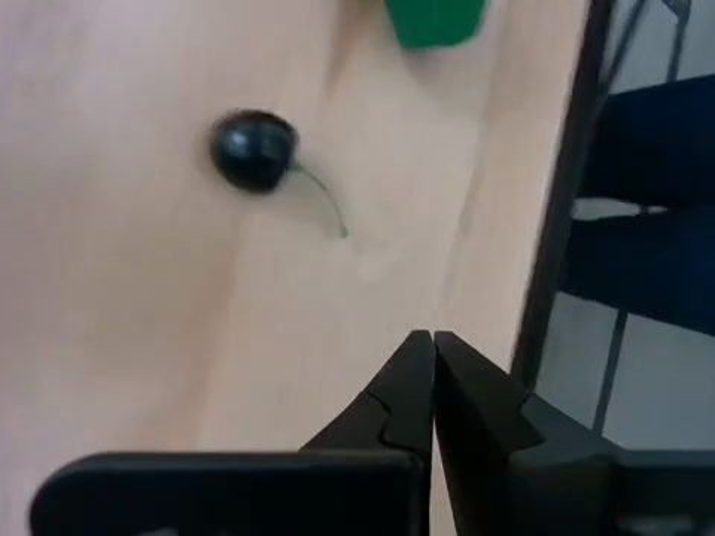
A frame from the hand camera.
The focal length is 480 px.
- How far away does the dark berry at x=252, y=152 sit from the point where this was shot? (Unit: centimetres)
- 14.0 cm, roughly.
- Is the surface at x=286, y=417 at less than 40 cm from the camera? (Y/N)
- Y.
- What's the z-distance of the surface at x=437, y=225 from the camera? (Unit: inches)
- Approximately 8.1 in.
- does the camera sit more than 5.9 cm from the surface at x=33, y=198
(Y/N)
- Y.
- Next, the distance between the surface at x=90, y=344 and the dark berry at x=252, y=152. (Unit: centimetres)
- They're about 7.3 cm apart.
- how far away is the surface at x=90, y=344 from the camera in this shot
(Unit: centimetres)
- The surface at x=90, y=344 sits about 14.6 cm away.
